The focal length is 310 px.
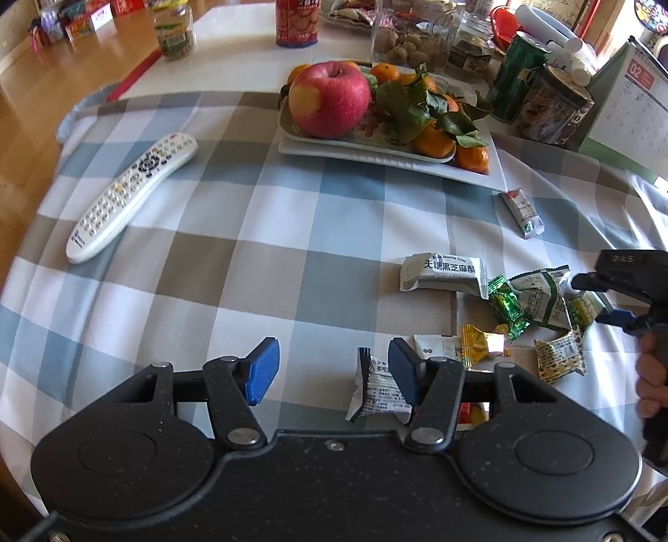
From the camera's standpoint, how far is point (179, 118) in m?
0.33

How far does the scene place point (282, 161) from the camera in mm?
303

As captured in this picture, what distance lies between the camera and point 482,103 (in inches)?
12.10

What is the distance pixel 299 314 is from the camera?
9.43 inches

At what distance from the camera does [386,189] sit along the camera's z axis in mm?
297

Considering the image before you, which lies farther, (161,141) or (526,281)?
(161,141)

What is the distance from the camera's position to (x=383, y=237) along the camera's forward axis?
10.81 inches

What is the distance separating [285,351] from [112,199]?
22.5 centimetres

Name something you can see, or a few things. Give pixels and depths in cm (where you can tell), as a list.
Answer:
- grey sesame packet (443, 273): 23.9 cm
- checked tablecloth (272, 259): 25.7 cm
- beige packet (560, 361): 21.7 cm
- yellow candy (484, 344): 22.0 cm
- desk calendar (626, 104)
- green candy (507, 307): 23.8 cm

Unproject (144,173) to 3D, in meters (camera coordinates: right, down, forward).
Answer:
(-0.195, -0.100, 0.259)

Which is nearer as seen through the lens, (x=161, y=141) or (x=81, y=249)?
(x=81, y=249)

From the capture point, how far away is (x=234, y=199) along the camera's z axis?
10.98 inches

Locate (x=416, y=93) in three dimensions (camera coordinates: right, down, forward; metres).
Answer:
(0.076, -0.174, 0.260)

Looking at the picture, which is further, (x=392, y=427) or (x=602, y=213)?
(x=602, y=213)

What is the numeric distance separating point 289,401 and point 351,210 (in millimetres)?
174

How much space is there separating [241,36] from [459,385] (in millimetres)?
635

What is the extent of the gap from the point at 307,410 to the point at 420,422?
0.16 metres

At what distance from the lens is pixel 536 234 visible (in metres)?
0.29
